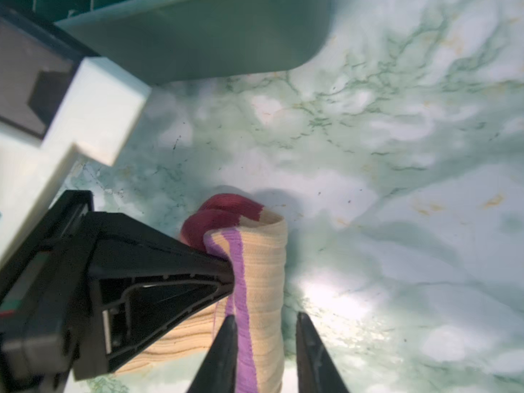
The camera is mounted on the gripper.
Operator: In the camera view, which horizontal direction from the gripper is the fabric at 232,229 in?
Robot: Left
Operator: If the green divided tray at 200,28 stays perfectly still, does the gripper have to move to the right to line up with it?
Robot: No
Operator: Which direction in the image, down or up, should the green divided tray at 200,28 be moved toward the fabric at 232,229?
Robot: Down
